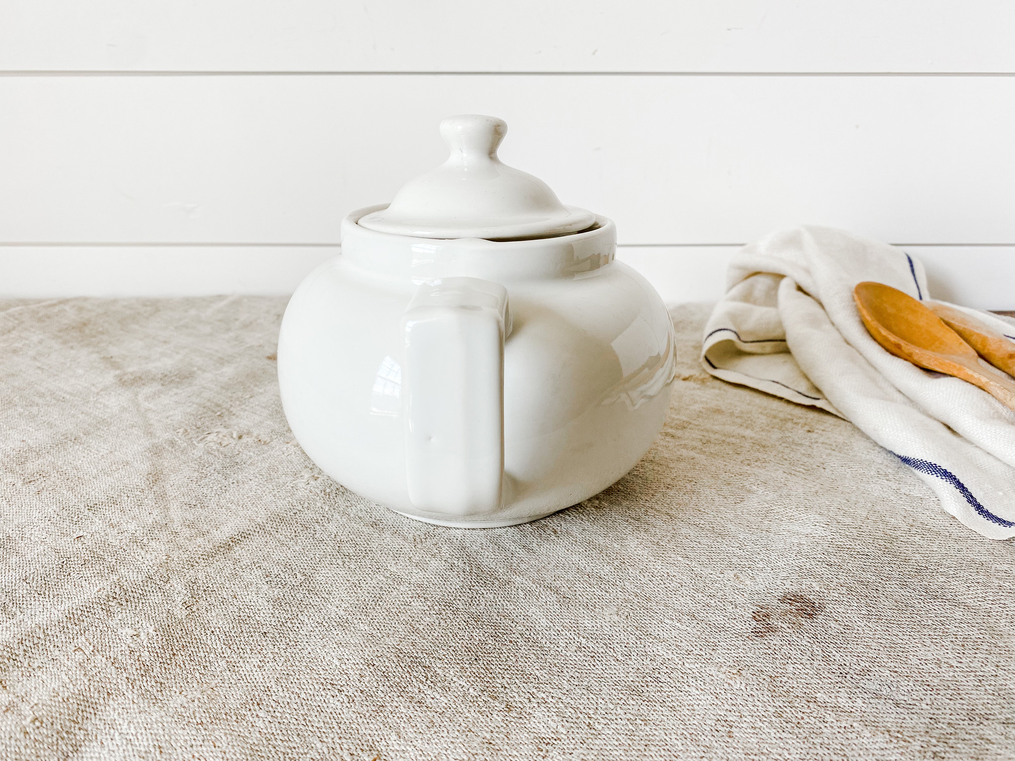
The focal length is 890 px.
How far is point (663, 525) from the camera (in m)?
0.39
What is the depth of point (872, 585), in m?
0.35
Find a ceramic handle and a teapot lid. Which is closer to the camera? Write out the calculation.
Ceramic handle: pixel (455, 395), depth ≈ 30.3 cm
Teapot lid: pixel (476, 193), depth ≈ 36.4 cm
Comparison: 30.3 < 36.4
Closer to the camera: ceramic handle
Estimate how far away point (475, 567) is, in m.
0.36
